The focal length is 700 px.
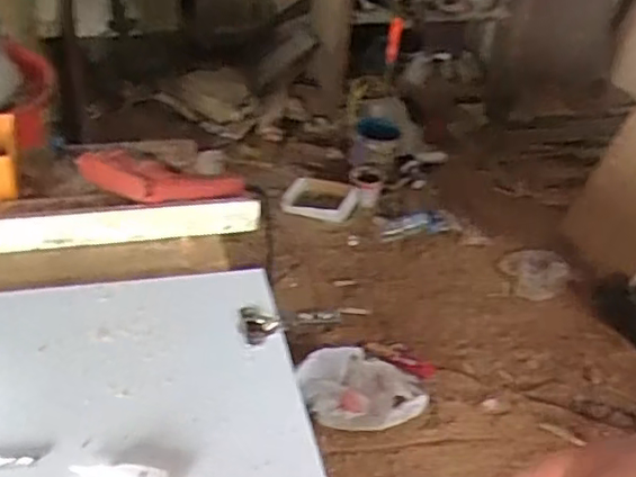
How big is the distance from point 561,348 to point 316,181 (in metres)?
1.069

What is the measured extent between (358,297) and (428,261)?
322 mm

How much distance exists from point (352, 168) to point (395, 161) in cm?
20.3

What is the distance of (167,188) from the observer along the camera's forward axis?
93.4 cm

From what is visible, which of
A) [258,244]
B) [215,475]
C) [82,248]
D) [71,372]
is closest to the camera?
[215,475]

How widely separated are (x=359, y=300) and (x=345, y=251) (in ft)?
0.932

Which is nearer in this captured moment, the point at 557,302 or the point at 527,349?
the point at 527,349

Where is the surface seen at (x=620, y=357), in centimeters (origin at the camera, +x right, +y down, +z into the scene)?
(89.9, 35.3, 205.3)

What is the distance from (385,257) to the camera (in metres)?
2.354

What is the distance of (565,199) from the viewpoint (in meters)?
2.590

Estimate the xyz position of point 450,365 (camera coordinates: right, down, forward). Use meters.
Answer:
(0.372, 0.355, 1.944)

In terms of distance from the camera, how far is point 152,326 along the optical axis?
2.595 feet

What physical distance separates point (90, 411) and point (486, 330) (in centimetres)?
160.1

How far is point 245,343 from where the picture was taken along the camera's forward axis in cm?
78.0

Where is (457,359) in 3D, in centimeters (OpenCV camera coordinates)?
(39.5, 34.2, 196.4)

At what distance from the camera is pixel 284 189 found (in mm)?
2606

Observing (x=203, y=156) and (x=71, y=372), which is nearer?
(x=71, y=372)

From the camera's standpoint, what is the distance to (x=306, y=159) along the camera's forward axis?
2.799m

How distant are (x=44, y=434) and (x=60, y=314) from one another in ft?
0.543

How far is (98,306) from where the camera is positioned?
0.804m

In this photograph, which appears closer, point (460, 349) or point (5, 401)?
point (5, 401)

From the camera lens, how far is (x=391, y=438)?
172.2cm

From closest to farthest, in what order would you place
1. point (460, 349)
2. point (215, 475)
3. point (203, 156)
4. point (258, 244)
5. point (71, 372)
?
point (215, 475)
point (71, 372)
point (460, 349)
point (258, 244)
point (203, 156)
